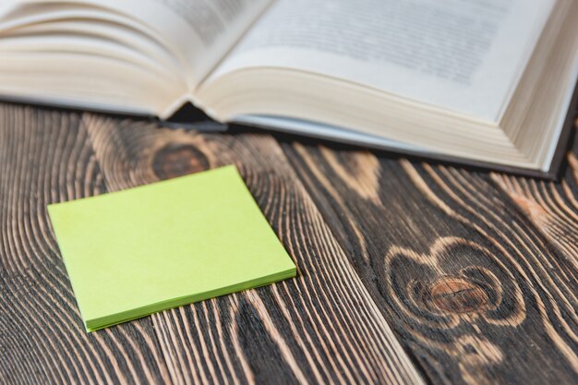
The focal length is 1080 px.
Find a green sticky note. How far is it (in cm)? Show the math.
Location: (166, 246)
Endpoints: (65, 260), (273, 233)
Apparent size = √((273 − 65)² + (260 − 233)²) = 210 px
True size ≈ 7.4 cm
Distance from the camera = focal length × true size ÷ apparent size = 1080 × 7.4 ÷ 210 = 38.1 cm
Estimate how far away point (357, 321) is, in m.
0.350
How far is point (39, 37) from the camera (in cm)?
46.0
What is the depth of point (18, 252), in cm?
38.5
